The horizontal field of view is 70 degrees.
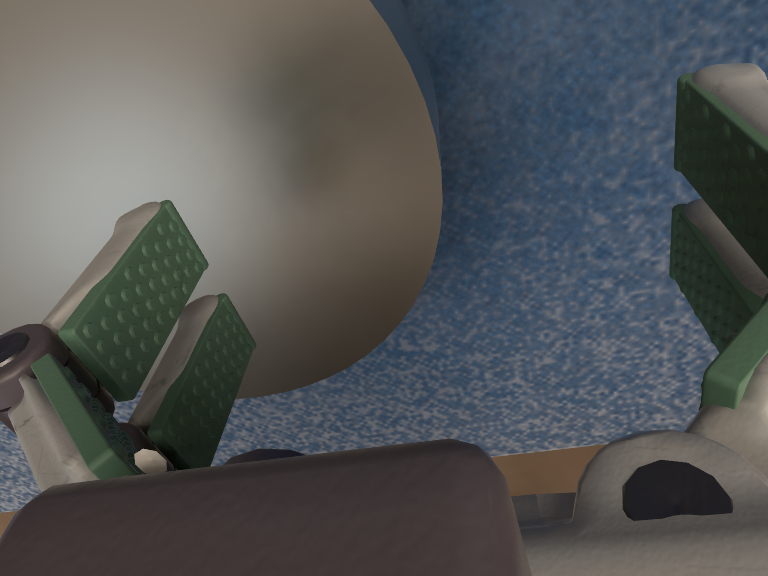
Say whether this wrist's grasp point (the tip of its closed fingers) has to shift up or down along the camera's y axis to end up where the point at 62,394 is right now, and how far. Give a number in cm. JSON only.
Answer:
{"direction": "down", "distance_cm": 2.9}

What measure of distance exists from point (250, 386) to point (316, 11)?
15.6 cm

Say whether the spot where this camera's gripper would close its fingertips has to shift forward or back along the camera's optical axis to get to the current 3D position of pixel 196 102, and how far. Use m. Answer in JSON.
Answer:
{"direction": "forward", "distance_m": 0.026}

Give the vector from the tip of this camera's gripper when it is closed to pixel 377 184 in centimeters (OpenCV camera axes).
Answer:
(-1.2, -2.0, 3.9)

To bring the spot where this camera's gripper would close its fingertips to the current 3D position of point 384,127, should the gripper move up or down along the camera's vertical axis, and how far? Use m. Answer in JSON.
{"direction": "up", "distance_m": 0.035}

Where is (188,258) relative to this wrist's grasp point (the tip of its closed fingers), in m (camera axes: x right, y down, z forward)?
(-0.058, 0.005, 0.001)

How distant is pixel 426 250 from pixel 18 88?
133 millimetres

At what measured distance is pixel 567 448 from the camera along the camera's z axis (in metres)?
0.331

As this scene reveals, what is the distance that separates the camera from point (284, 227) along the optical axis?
7.36 inches

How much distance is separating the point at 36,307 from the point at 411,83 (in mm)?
171

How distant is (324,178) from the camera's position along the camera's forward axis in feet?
0.572

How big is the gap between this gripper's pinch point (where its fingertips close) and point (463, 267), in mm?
117

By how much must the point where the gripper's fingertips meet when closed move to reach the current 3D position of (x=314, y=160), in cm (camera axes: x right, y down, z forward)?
(-3.1, -2.7, 3.5)

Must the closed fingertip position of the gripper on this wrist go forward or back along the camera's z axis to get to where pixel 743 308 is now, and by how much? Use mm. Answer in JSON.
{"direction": "back", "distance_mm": 36}

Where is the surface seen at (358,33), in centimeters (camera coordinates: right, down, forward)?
(-0.7, -6.7, 14.6)

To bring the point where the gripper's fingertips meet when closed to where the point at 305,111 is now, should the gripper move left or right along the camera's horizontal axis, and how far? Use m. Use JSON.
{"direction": "left", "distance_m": 0.033}

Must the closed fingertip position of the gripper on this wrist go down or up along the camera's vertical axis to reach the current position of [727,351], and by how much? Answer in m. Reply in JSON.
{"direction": "down", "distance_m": 0.019}

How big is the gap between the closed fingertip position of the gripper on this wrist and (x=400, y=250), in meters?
0.055

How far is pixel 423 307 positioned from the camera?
26.6cm

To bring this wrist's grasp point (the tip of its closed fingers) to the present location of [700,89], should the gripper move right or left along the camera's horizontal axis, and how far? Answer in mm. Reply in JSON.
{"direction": "right", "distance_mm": 48}
